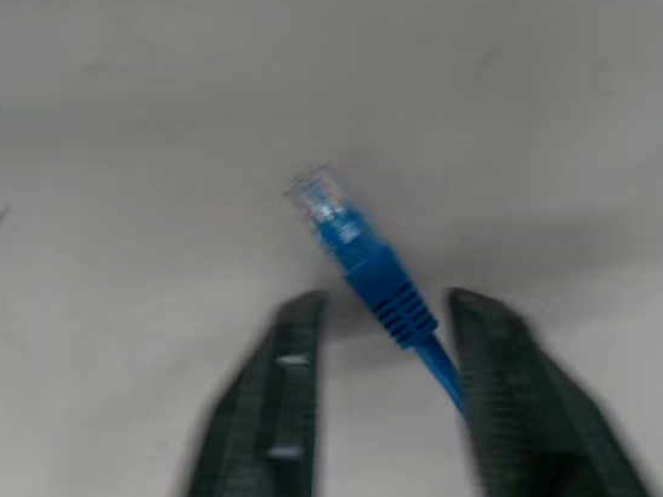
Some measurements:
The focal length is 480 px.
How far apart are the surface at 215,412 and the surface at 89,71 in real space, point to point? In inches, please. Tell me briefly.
2.8 inches or so.
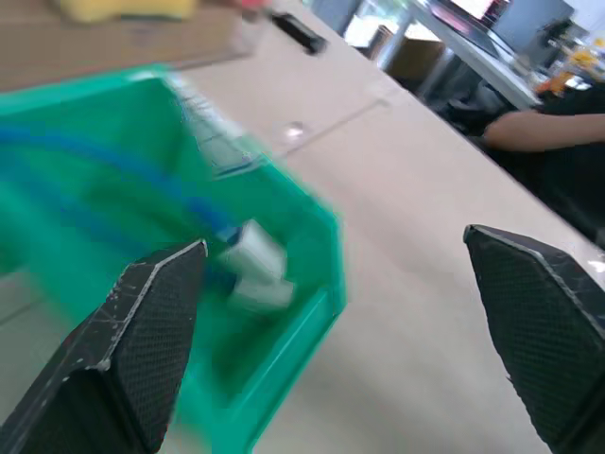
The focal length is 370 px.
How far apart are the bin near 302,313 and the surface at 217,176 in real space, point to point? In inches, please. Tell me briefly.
3.7 inches or so.
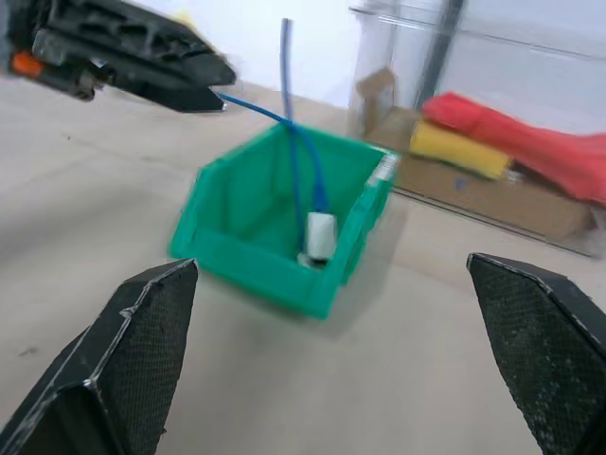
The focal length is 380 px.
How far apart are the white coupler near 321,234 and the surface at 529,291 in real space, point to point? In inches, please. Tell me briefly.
7.7 inches or so.
